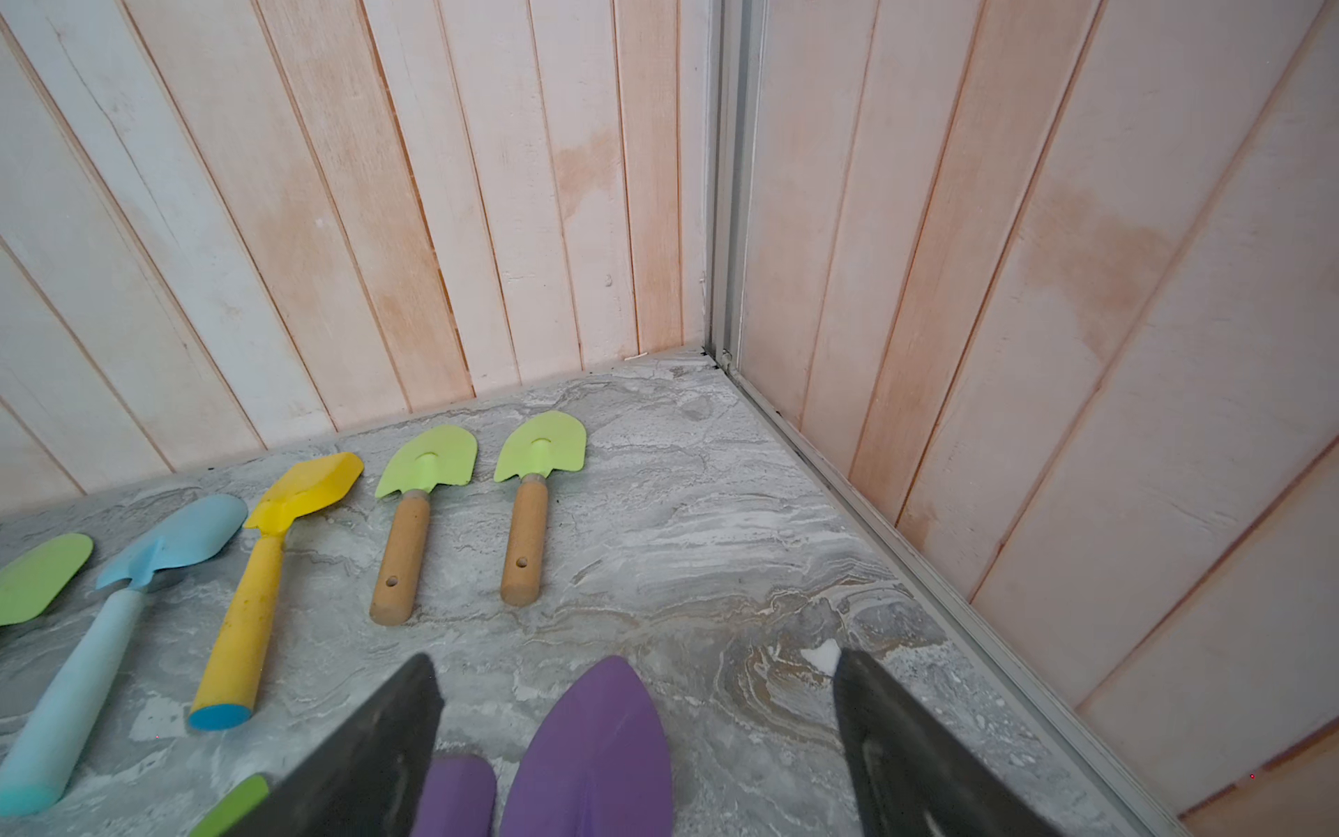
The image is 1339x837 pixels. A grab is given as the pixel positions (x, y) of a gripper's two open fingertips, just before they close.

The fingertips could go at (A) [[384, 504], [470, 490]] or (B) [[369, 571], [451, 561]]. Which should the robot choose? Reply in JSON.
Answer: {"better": "B", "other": "slips"}

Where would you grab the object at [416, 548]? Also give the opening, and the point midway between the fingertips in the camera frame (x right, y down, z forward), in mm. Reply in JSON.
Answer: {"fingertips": [[377, 567], [444, 554]], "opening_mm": 43, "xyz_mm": [-156, 93, 315]}

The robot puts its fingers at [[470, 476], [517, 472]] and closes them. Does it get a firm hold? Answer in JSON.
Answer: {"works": false, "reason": "finger_hits_object"}

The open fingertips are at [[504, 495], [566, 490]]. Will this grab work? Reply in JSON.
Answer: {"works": true}

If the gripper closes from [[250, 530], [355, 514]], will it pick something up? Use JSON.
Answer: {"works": true}

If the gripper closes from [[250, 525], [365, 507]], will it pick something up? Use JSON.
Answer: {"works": true}

